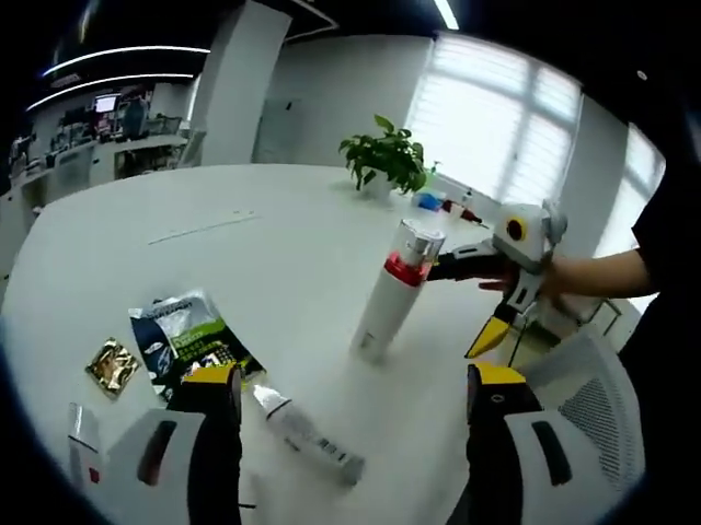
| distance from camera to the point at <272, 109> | 292 cm |
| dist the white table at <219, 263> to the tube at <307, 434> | 30 cm |
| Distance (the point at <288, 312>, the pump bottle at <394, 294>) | 16 cm |
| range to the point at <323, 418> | 19 cm |
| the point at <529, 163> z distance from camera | 168 cm |
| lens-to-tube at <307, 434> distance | 14 cm |
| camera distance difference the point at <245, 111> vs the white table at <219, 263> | 185 cm |
